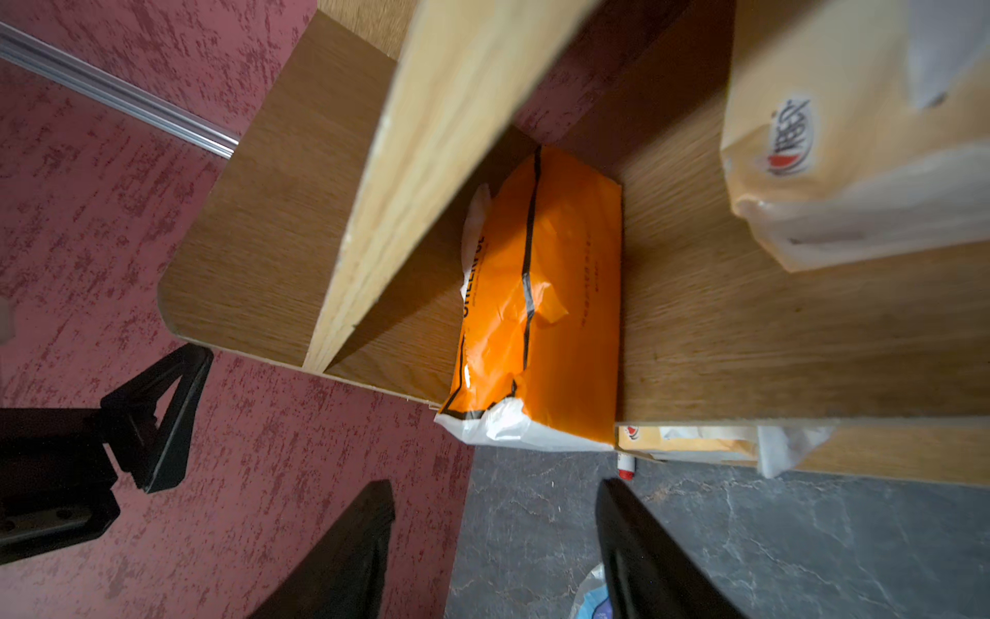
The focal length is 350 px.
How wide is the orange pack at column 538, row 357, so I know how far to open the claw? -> About 86 millimeters across.
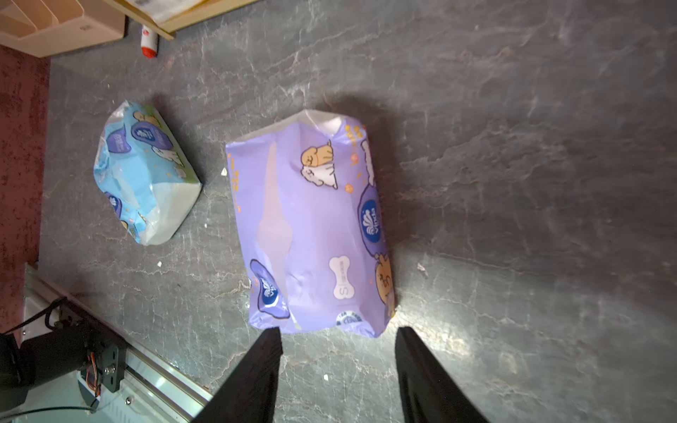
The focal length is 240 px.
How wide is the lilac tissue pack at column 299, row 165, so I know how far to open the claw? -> About 96 millimeters across.
